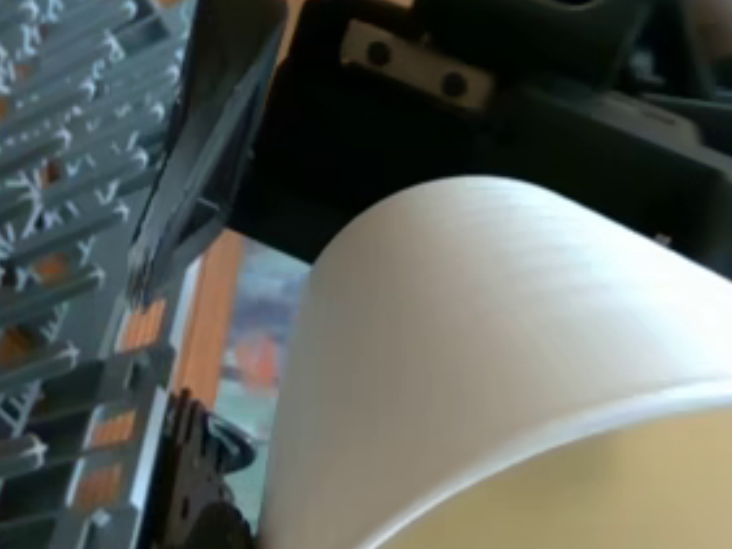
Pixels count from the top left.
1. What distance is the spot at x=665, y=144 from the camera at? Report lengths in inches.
7.8 in
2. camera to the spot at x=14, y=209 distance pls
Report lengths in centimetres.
41.8 cm
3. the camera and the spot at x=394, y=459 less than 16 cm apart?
yes
